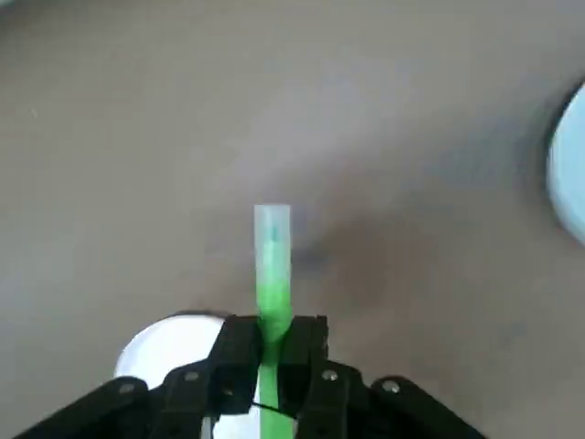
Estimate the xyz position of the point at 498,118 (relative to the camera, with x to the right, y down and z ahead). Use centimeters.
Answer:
(18.8, -9.7, 32.4)

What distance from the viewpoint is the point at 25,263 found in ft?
1.263

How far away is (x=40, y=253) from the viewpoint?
38.2cm

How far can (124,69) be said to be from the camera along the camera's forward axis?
343mm

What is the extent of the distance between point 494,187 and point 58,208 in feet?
1.449

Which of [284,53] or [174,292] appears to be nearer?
[284,53]

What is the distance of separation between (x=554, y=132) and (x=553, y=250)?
11.2 cm

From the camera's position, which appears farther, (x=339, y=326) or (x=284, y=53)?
(x=339, y=326)

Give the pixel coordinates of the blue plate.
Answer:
(572, 174)

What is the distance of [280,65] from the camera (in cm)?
33.1

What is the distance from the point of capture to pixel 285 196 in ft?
1.152

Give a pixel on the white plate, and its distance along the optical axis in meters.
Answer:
(170, 345), 0.379 meters

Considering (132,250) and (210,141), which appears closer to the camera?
(210,141)

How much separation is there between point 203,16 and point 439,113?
0.239 m

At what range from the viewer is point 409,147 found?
1.098 ft

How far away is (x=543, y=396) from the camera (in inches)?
14.18

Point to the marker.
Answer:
(271, 261)

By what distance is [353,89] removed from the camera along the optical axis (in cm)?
33.0

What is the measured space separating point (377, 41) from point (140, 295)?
35.0 cm

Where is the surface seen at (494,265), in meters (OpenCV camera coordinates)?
(0.195, 0.042, 0.345)
